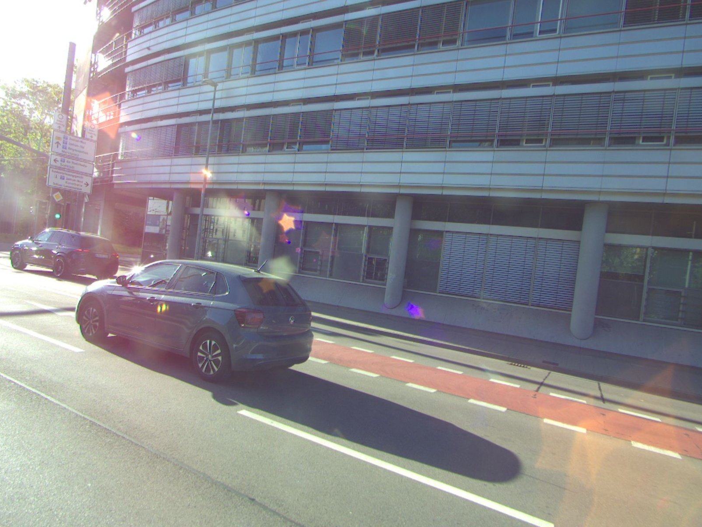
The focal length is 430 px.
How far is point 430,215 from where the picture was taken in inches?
632

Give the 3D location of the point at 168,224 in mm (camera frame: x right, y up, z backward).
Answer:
(-10397, 2124, -24261)

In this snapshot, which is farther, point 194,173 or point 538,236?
point 194,173

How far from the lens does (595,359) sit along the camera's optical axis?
1224cm

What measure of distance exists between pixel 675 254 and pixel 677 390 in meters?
5.29

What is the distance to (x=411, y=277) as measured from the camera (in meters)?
16.2

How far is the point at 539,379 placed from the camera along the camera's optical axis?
9.22 meters

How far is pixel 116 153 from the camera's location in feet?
77.5

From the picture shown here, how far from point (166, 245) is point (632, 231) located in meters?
21.9

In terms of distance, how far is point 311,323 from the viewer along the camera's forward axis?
603cm

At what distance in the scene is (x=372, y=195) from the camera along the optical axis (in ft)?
53.4

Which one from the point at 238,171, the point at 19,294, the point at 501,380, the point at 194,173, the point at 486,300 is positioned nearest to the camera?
the point at 501,380

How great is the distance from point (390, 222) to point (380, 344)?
6.49 meters

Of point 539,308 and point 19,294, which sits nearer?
point 19,294

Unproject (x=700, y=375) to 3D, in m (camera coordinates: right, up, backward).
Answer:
(9.24, -2.86, -11.84)

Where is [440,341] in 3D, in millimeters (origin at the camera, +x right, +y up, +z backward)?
(2518, -2112, -12295)

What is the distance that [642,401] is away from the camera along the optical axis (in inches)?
337

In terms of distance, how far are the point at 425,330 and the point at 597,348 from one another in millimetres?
4849

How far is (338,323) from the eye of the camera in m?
13.4

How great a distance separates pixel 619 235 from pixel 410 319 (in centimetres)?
675

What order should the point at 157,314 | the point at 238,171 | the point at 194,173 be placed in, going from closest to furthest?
the point at 157,314 → the point at 238,171 → the point at 194,173

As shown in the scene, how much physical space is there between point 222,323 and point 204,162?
637 inches

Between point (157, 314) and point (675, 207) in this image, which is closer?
point (157, 314)
